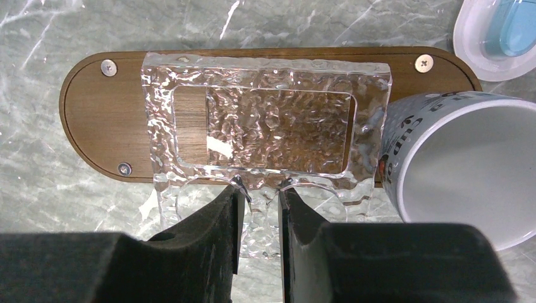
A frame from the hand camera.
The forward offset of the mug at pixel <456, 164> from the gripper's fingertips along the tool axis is 1.6 centimetres.
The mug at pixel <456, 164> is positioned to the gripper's right.
